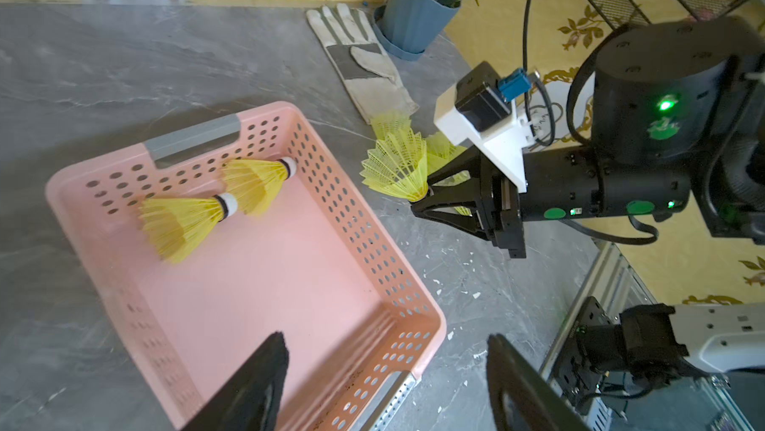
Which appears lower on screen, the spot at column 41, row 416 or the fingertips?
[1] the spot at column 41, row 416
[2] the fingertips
1
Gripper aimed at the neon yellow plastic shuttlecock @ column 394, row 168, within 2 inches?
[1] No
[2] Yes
2
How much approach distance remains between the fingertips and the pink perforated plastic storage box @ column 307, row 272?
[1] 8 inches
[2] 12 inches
1
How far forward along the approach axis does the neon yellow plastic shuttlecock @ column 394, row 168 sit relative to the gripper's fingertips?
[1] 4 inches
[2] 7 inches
2
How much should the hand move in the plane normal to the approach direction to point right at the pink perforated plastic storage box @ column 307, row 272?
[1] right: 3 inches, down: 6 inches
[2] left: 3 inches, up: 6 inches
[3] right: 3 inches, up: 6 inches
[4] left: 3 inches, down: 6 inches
4
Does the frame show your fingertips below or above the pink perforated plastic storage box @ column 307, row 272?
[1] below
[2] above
1
